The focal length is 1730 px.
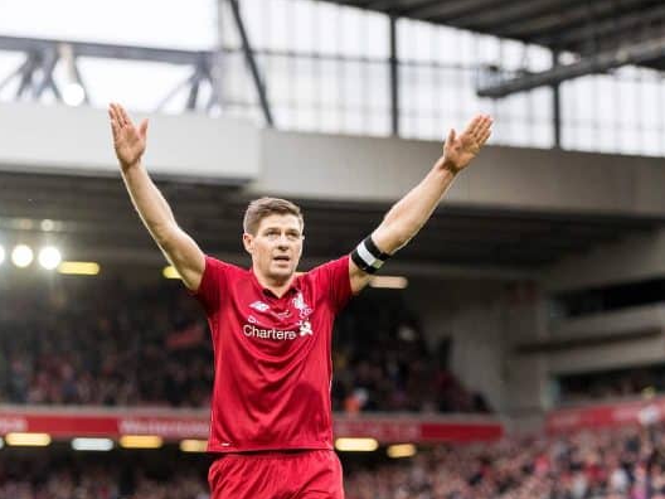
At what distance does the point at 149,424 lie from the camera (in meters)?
42.1

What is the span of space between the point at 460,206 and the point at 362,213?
2221mm

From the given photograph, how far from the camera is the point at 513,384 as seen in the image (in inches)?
1939

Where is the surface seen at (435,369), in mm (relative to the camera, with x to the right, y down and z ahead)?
(2930, 3433, 49467)

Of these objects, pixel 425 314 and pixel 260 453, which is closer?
pixel 260 453

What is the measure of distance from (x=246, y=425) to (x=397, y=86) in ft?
120

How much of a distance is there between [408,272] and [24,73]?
49.8ft

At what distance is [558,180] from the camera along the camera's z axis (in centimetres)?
3947

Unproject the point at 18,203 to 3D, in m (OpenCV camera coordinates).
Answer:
(-6.70, -0.98, 36.94)

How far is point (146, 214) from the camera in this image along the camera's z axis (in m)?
7.20

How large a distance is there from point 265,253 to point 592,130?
39531mm

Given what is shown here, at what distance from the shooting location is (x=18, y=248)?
126ft

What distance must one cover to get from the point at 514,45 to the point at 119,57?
12.3m

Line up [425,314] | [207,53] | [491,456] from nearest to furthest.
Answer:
[207,53], [491,456], [425,314]

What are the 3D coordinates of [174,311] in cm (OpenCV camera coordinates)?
(-425, 167, 4657)

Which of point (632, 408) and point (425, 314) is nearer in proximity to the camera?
point (632, 408)

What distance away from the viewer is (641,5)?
127ft

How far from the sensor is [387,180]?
3731 cm

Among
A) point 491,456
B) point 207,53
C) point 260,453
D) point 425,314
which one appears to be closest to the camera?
point 260,453

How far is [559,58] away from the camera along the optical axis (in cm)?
4359

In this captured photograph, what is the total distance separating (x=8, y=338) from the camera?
140 feet

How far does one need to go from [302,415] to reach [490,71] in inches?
1354
